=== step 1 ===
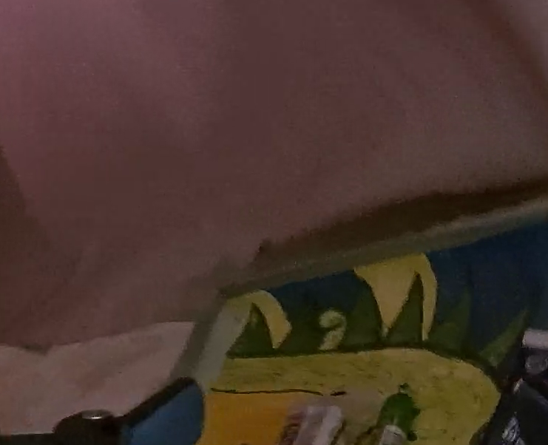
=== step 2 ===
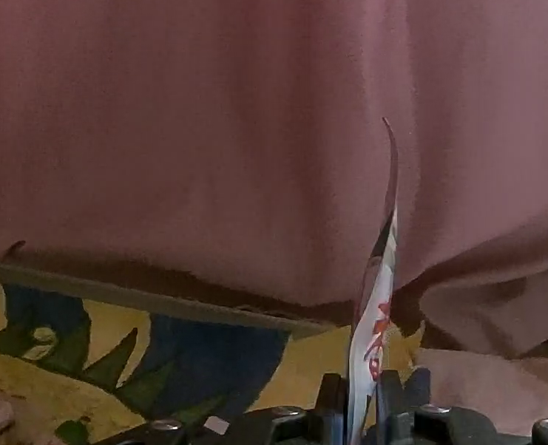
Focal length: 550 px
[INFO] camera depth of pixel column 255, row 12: 41 cm
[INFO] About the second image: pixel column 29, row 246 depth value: 46 cm
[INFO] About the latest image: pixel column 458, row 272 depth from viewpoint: 41 cm
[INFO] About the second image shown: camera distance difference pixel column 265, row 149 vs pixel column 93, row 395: 12 cm
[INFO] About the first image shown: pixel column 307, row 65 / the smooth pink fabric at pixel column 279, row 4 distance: 6 cm
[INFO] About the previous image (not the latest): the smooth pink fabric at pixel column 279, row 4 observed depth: 45 cm
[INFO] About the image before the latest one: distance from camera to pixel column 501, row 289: 31 cm
